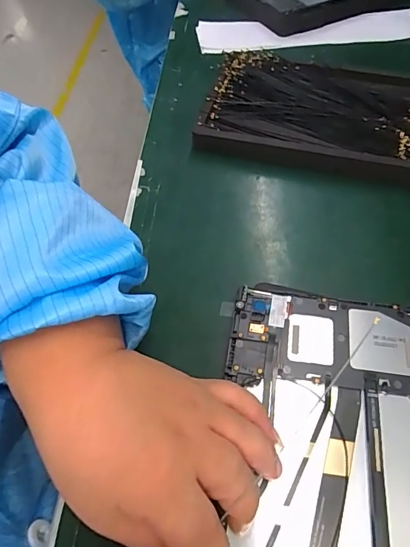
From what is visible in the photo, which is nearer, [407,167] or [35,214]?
[35,214]

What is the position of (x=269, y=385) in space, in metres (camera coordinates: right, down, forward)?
(0.039, 0.067, 0.253)

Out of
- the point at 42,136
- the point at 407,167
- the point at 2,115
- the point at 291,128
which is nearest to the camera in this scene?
the point at 2,115

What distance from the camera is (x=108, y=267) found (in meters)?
0.224

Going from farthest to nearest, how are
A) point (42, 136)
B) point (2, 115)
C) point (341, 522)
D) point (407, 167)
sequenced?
point (407, 167) > point (42, 136) > point (2, 115) > point (341, 522)

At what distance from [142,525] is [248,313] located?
0.133 meters

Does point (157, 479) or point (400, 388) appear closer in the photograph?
point (157, 479)

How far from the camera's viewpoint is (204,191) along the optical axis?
14.94 inches

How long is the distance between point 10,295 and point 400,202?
317 millimetres

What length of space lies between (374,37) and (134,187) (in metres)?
0.381

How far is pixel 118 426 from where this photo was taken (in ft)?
0.622

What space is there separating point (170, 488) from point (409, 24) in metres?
0.595

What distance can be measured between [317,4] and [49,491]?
59.7cm

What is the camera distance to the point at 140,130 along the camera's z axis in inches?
86.14

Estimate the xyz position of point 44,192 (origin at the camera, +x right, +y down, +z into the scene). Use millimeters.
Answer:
(-89, -46, 232)

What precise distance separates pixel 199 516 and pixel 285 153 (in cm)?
29.8

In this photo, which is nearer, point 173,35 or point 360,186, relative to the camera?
point 360,186

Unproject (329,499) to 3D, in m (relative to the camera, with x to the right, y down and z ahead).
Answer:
(0.065, 0.117, 0.220)

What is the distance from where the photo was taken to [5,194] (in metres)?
0.223

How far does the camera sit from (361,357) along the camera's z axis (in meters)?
0.255

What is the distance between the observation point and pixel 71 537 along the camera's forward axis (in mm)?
242

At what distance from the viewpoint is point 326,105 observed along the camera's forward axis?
0.402 metres

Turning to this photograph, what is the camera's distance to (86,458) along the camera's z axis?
7.28 inches
